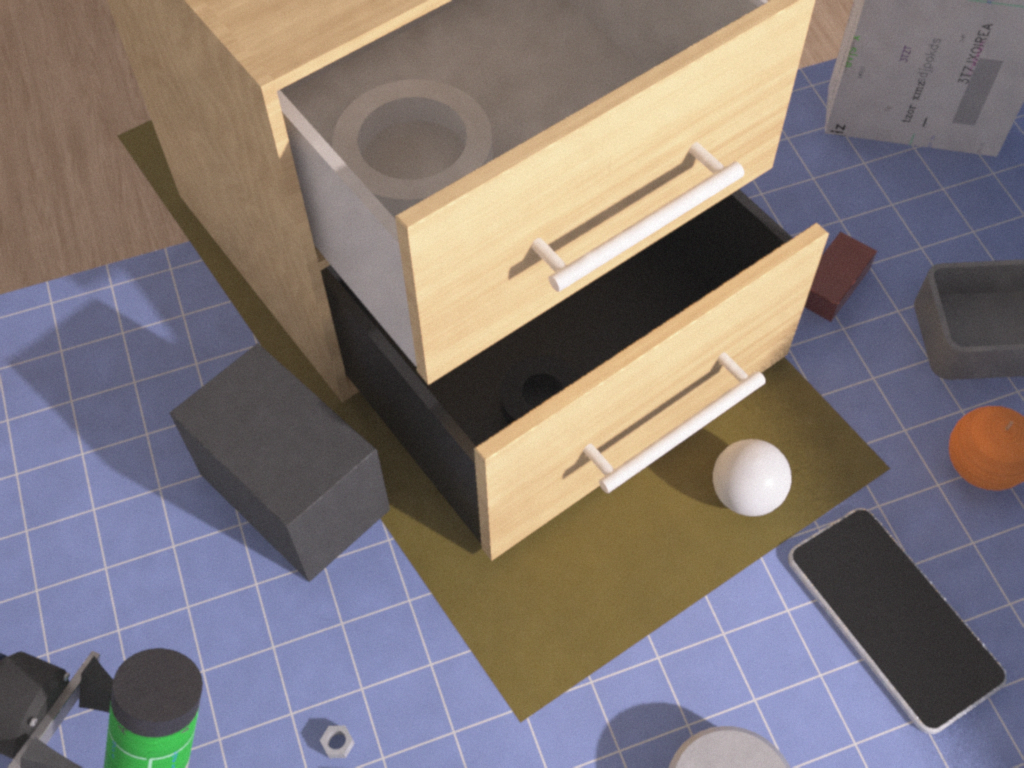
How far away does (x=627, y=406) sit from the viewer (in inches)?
33.18

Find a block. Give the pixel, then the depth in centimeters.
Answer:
(838, 275), 100.3 centimeters

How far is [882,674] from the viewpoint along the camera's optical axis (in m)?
0.85

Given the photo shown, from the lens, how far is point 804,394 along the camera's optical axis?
0.97 m

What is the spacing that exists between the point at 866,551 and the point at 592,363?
0.831 feet

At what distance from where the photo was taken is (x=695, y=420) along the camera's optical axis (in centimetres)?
85.5

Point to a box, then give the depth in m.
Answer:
[283,460], 0.838 m

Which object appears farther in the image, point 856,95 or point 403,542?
point 856,95

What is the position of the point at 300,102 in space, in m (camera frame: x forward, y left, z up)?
(0.897, 0.155, 0.206)

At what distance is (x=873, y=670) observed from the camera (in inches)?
33.68

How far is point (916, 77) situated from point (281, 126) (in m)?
0.59

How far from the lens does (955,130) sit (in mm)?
1082

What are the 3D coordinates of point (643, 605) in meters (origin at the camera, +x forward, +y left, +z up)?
(0.885, -0.095, -0.160)

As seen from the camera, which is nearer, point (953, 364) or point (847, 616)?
point (847, 616)

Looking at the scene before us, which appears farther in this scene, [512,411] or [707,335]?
[512,411]

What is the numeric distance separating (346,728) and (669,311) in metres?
0.42

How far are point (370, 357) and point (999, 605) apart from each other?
487 millimetres

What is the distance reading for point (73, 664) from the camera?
86.7 centimetres

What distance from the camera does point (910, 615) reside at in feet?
2.86
